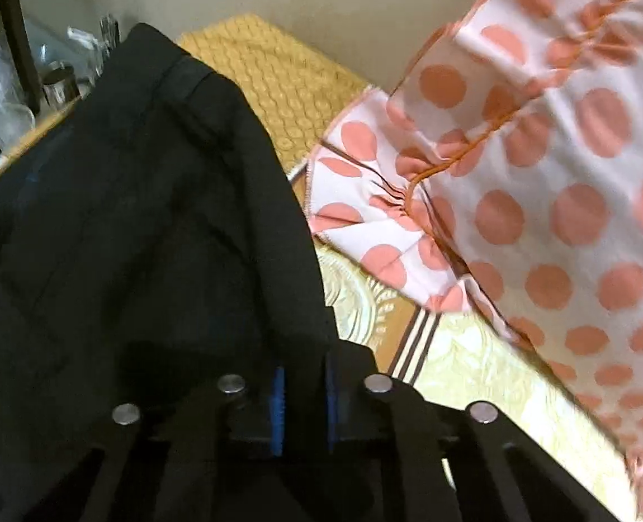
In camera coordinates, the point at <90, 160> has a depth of 14.6 centimetres.
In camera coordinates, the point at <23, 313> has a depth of 11.2 centimetres.
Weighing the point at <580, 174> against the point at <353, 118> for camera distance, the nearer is the point at <580, 174>.
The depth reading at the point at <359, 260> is 17.5 centimetres.
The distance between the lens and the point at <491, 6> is 13.6 centimetres.
